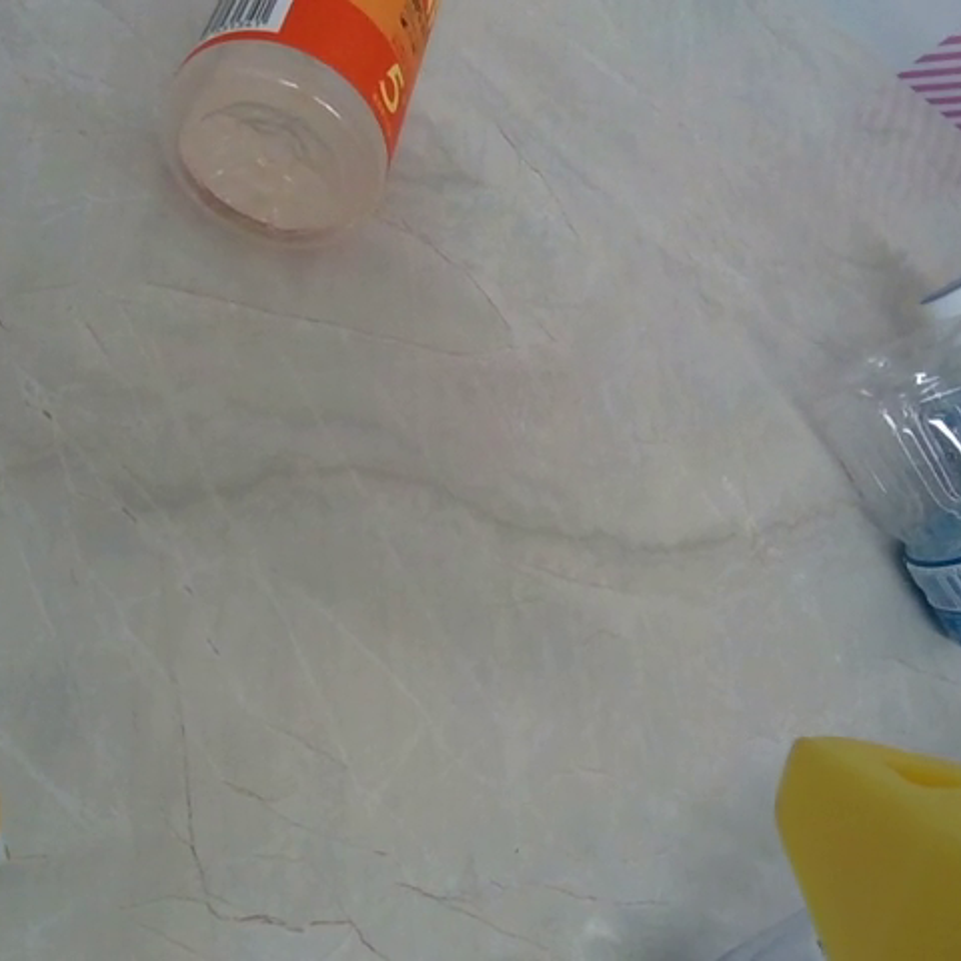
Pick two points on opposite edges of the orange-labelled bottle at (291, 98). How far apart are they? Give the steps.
Physical span ≈ 5.6 cm
Opposite edges: (181, 64), (402, 132)
Apparent span = √((402 − 181)² + (132 − 64)²) = 231 px
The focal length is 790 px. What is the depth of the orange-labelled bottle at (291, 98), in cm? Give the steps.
Depth = focal length × physical span / apparent span = 790 × 5.6 / 231 = 19.2 cm
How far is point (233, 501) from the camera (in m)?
0.209
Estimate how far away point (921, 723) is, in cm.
29.4
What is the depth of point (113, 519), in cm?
19.5
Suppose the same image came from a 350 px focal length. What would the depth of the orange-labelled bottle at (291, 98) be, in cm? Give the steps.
Depth = focal length × physical span / apparent span = 350 × 5.6 / 231 = 8.5 cm
